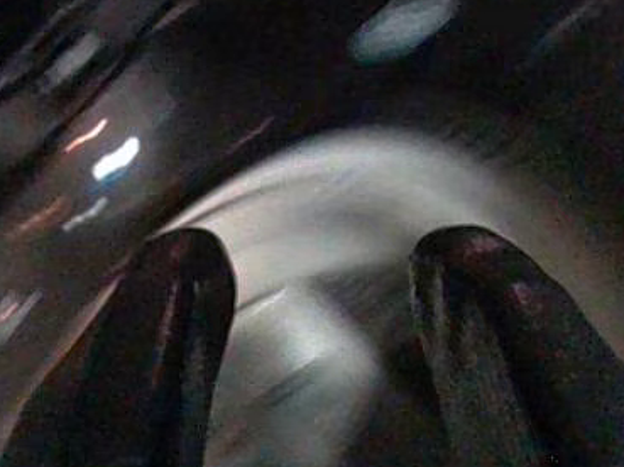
The point at (141, 334) has a depth from the camera of 0.072 metres.
In this image, the depth of the point at (418, 48) is roughly 0.339 metres.
The point at (531, 280) has a depth from the camera of 0.081 metres.
